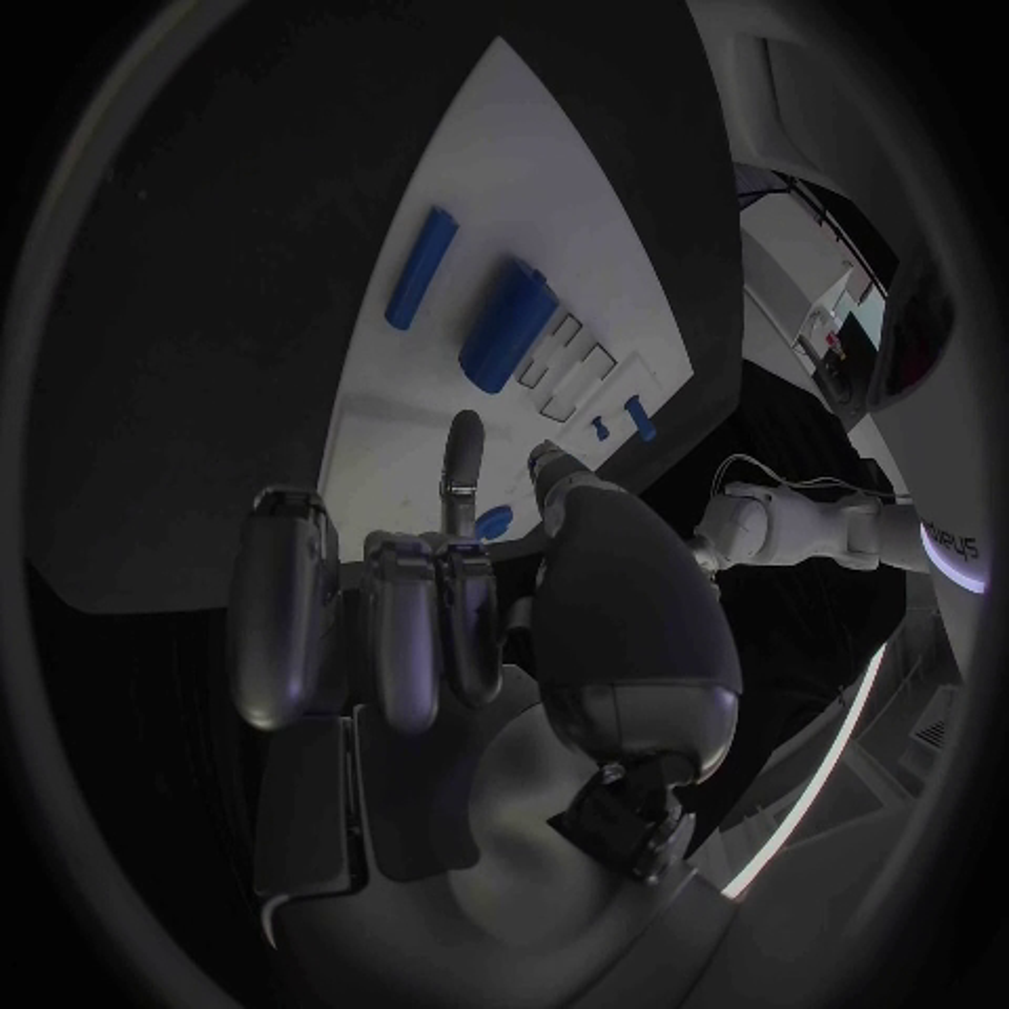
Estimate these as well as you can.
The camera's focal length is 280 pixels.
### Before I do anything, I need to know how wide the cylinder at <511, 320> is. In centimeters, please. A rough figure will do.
3 centimeters

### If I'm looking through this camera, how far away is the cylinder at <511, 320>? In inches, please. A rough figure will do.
5 inches

